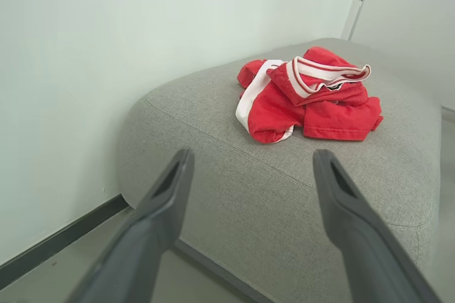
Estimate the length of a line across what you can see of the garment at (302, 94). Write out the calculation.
Real size ≈ 21.0 cm
Endpoints: (241, 96), (366, 92)
Size in pixels = √((366 - 241)² + (96 - 92)²) = 125 px
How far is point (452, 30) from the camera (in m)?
1.594
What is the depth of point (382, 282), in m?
0.065
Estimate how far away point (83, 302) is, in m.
0.058
